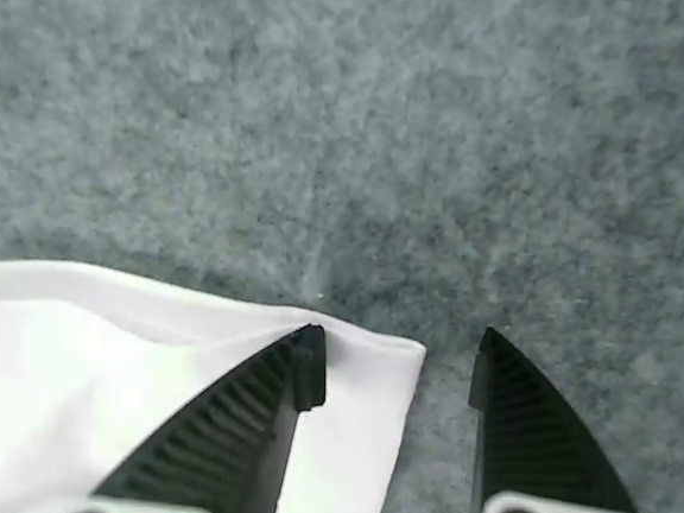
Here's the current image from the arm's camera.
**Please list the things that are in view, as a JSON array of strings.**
["white cloth-like item", "left gripper finger", "right gripper finger", "grey mottled surface"]

**What's the camera depth reading for point x=447, y=403?**
Approx. 0.131 meters

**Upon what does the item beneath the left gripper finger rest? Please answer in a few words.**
On a grey, mottled surface.

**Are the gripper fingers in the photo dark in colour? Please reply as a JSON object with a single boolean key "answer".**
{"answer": true}

**Kindly provide the distance between the grey desk located at x=448, y=114 and point x=347, y=20.**
Approx. 0.026 meters

**Find the depth of point x=328, y=285.**
Approx. 0.120 meters

**Looking at this photo, what's the depth of point x=524, y=398?**
Approx. 0.100 meters

